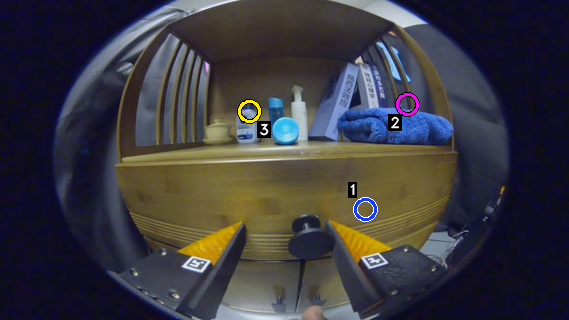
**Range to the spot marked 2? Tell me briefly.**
It's 24.8 cm away.

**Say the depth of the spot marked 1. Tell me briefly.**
Maybe 13.8 cm.

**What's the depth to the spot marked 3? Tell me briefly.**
I'd estimate 39.2 cm.

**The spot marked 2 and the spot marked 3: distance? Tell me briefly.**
Around 40.1 cm, point to point.

